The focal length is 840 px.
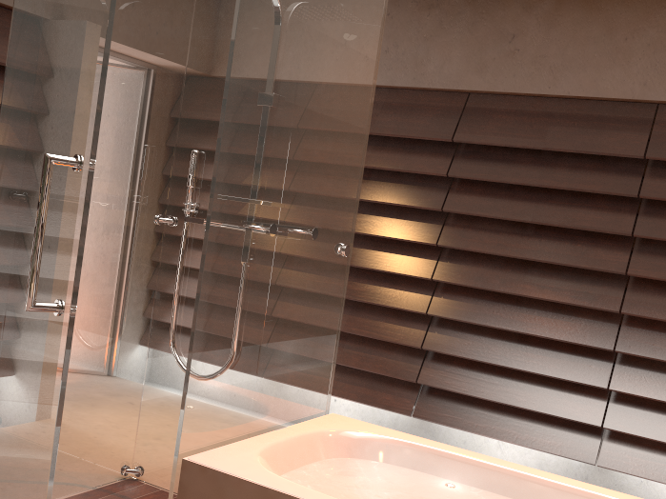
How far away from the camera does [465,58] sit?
462cm

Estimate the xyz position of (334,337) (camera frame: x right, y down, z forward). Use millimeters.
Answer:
(7, 325, 3116)

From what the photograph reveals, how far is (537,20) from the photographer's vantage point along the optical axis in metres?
4.44

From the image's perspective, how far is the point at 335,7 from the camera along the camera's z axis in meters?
2.77

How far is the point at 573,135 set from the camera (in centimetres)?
430

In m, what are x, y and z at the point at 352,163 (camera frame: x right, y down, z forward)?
(0.07, -0.31, 3.03)

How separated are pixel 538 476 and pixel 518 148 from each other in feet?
7.23

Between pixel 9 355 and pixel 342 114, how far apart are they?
1.34 metres

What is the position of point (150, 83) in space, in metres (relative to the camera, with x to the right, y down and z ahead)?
(-0.73, -0.66, 3.33)

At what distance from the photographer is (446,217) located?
15.3 feet

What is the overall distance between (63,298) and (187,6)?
176 cm

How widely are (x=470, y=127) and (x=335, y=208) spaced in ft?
5.96

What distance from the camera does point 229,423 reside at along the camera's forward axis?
2575mm

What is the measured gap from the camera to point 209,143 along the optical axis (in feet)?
11.3

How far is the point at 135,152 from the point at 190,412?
4.31 feet

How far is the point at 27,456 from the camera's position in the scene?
2.22m

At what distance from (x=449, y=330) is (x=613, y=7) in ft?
6.10

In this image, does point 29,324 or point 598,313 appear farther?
point 598,313

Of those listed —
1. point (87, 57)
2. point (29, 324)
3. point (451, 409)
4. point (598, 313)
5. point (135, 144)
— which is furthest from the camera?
point (451, 409)

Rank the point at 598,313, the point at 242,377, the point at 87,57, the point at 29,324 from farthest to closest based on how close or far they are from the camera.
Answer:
the point at 598,313 > the point at 242,377 > the point at 29,324 > the point at 87,57

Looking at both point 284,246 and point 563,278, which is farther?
point 563,278

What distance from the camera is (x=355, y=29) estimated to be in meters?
2.91

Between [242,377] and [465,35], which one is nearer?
[242,377]
